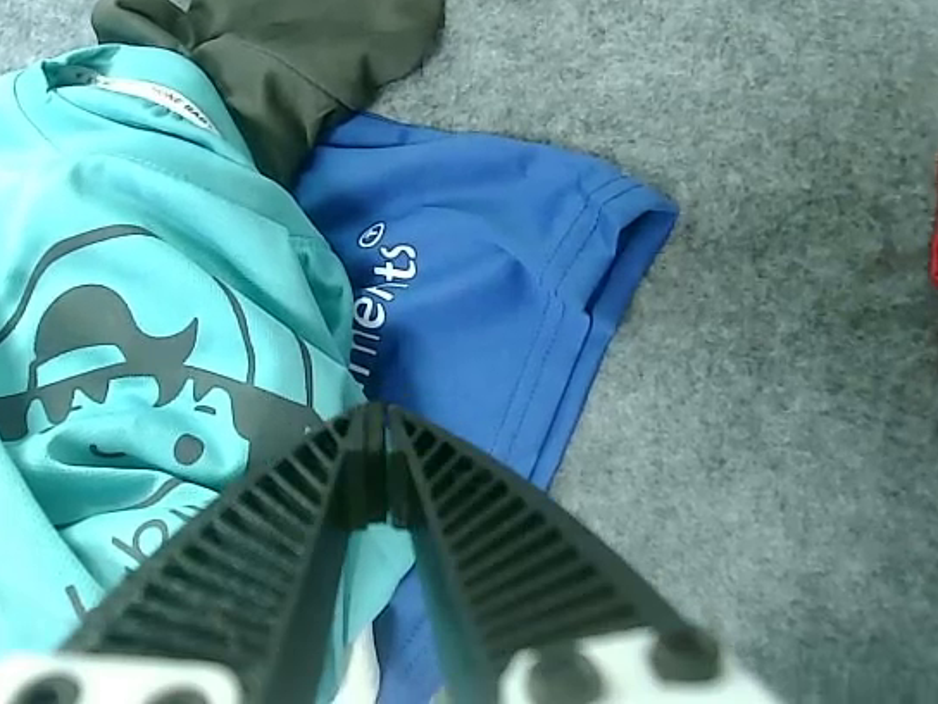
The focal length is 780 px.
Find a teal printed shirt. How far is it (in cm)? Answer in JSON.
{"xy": [87, 325], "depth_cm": 26.2}
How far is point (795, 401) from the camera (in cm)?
26.9
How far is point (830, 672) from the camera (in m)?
0.25
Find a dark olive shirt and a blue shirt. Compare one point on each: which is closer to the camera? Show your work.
Dark olive shirt: at (321, 12), depth ~ 32.7 cm
Blue shirt: at (481, 292), depth ~ 28.5 cm
Depths: 28.5 < 32.7
Closer to the camera: blue shirt
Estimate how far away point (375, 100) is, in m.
0.32
